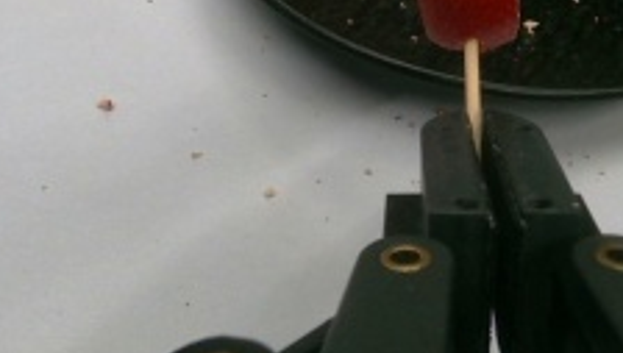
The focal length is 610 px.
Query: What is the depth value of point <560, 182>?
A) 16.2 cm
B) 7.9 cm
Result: B
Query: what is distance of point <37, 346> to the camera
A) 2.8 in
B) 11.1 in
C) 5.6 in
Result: C
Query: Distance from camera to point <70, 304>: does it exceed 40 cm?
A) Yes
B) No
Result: B
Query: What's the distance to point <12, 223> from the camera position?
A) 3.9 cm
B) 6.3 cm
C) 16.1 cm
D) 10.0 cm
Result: C
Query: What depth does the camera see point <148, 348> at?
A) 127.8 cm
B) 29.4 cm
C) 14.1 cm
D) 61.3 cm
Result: C
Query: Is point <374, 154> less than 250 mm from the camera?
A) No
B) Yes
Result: B
